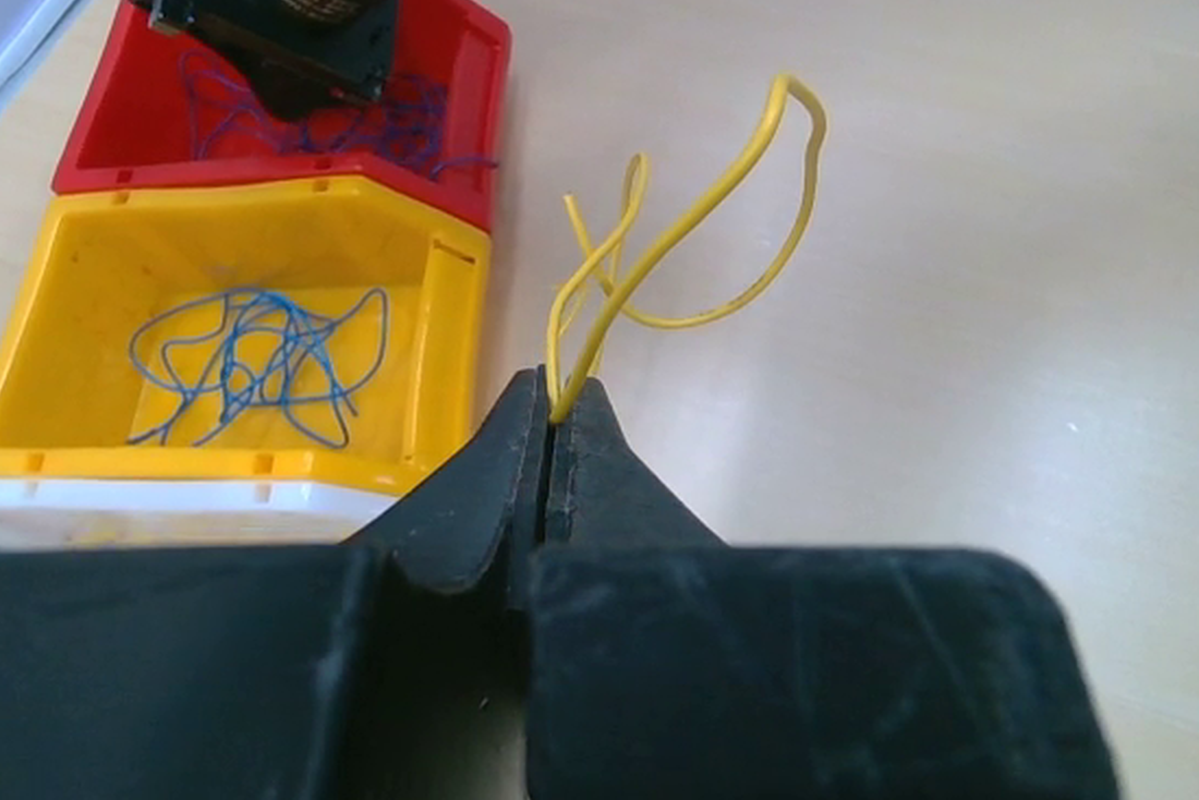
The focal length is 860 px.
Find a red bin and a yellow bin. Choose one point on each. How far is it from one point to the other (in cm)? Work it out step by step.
Red bin: at (461, 66), depth ≈ 40.0 cm
Yellow bin: at (97, 251), depth ≈ 36.3 cm
Offset across the image ≈ 17.5 cm
Depth offset = 40.0 - 36.3 = 3.7 cm
Distance = √(offset across the image² + depth offset²) = √(17.5² + 3.7²) = 17.9 cm
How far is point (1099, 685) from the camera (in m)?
0.298
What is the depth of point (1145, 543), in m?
0.316
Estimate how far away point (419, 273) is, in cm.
38.4
